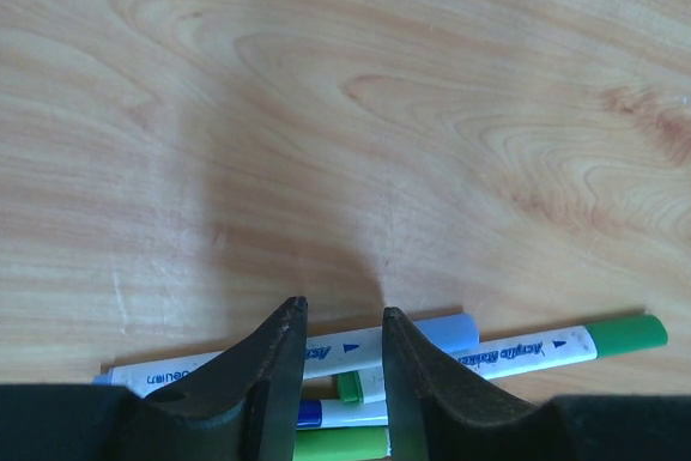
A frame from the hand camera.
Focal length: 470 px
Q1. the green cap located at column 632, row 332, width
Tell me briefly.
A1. It measures about 12 millimetres.

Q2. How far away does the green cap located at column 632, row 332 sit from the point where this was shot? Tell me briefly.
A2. It's 174 millimetres away.

